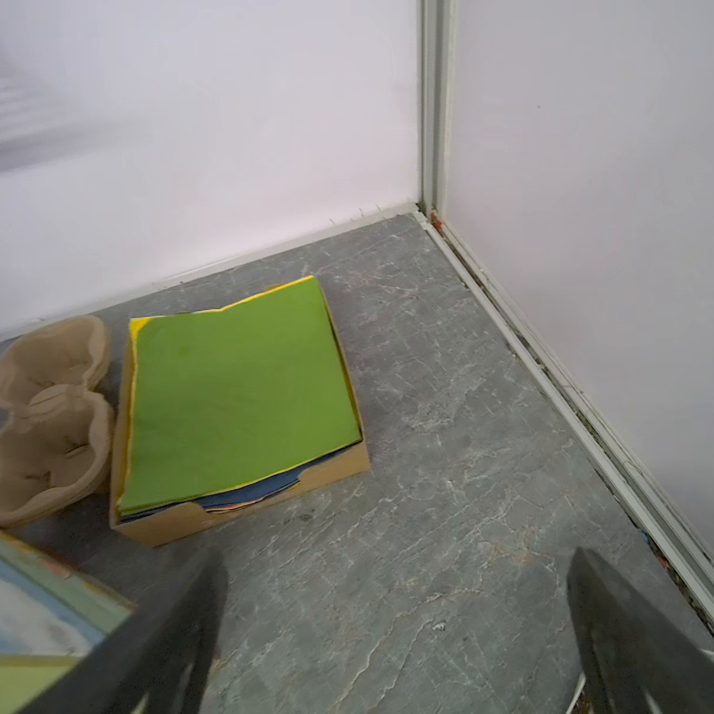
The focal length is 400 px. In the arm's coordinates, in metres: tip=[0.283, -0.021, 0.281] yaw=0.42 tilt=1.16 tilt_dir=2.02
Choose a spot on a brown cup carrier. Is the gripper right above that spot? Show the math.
Brown cup carrier: at (45, 462)
Going straight down, the gripper lands at: (418, 657)
Error right in the picture ~ -0.349 m
Error up in the picture ~ 0.143 m
Picture right, in the arm's axes = (cos(yaw), sin(yaw)) = (cos(0.42), sin(0.42)) = (0.913, 0.408)
Picture up, in the arm's axes = (-sin(yaw), cos(yaw)) = (-0.408, 0.913)
Move = error right * picture right + error up * picture up = -0.349 * (0.913, 0.408) + 0.143 * (-0.408, 0.913) = (-0.377, -0.012) m
New position = tip + move = (0.283, -0.021) + (-0.377, -0.012) = (-0.094, -0.033) m
Distance to move = sqrt((-0.377)**2 + (-0.012)**2) = 0.377 m
Lined up (within 0.02 m)? 0.377 >= 0.02, so no
